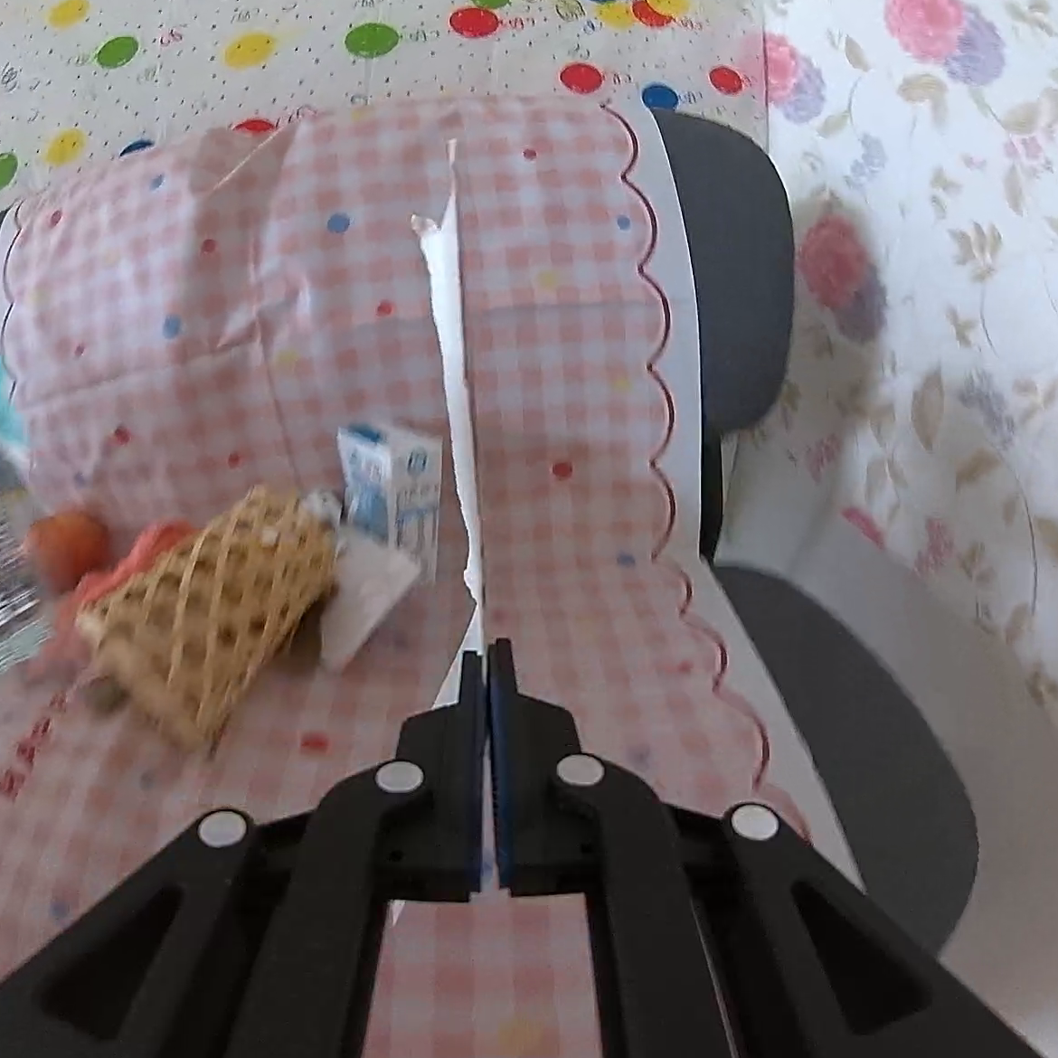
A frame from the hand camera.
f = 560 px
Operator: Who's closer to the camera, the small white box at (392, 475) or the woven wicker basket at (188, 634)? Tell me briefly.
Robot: Looks like the woven wicker basket.
